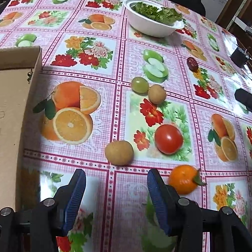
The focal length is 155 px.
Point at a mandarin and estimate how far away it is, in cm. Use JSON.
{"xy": [184, 178], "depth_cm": 13.9}
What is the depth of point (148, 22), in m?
0.244
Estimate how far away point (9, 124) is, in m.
0.149
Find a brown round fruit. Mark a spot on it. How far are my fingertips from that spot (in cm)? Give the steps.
Where the fingertips would meet: at (115, 172), depth ≈ 13.1 cm
Brown round fruit: at (119, 152), depth ≈ 14.9 cm
Ahead = object depth - fingertip depth = 14.9 - 13.1 = 1.8 cm
Right of the fingertips ≈ 0.4 cm
Down from the fingertips ≈ -1.5 cm
Straight-line distance = √(ahead² + right² + down²) = √(1.8² + 0.4² + (-1.5)²) = 2.4 cm
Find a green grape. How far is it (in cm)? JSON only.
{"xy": [140, 85], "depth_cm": 20.1}
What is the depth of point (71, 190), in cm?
8.8
